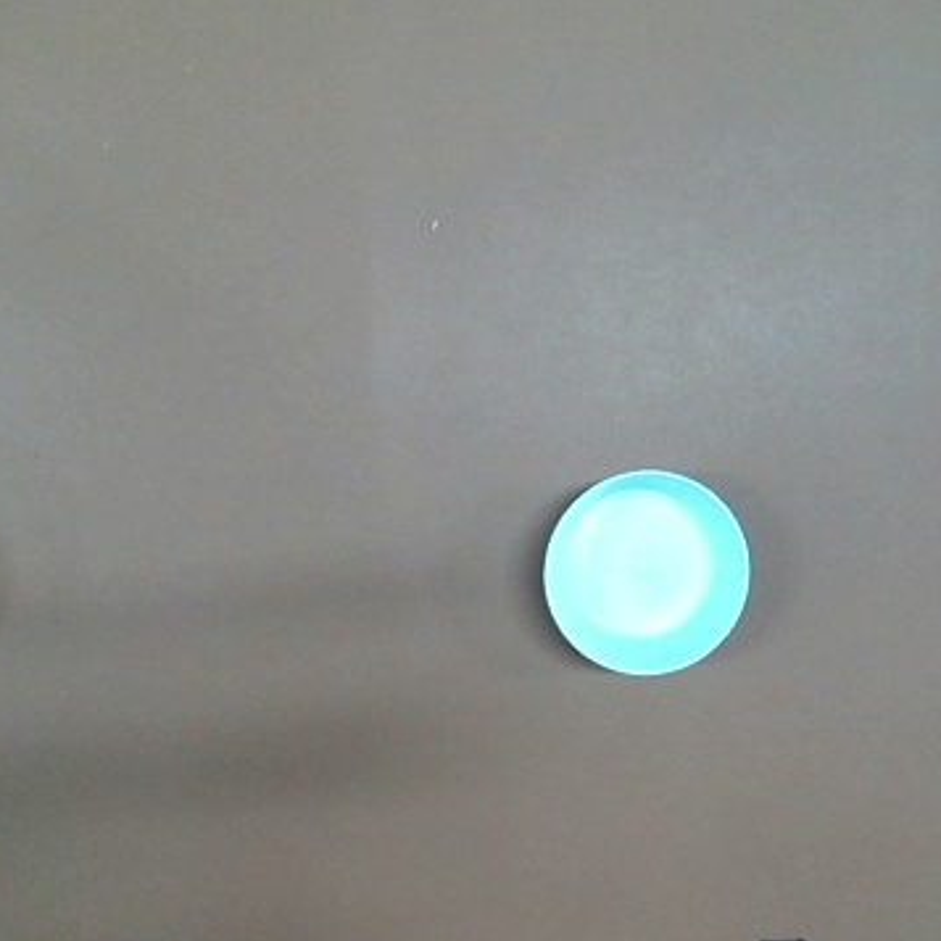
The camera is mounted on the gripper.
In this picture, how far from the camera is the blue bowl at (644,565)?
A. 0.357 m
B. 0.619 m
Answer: B
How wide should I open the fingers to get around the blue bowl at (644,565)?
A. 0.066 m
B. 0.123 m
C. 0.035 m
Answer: B
